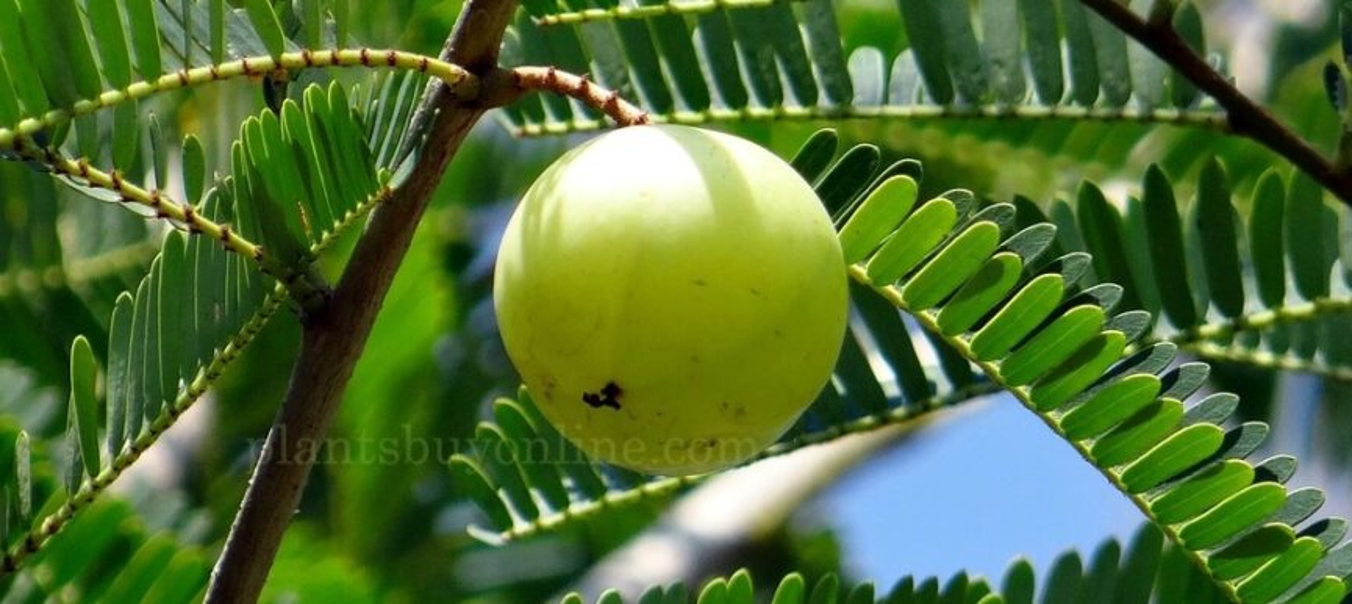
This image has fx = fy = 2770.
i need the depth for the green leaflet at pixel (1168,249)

26.9 centimeters

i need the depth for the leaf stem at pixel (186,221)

21.3 centimeters

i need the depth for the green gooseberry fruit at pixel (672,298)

19.7 centimeters

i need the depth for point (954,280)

23.2 centimeters

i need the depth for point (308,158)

22.0 centimeters

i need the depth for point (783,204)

20.4 centimeters

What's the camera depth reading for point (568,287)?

20.0 centimeters

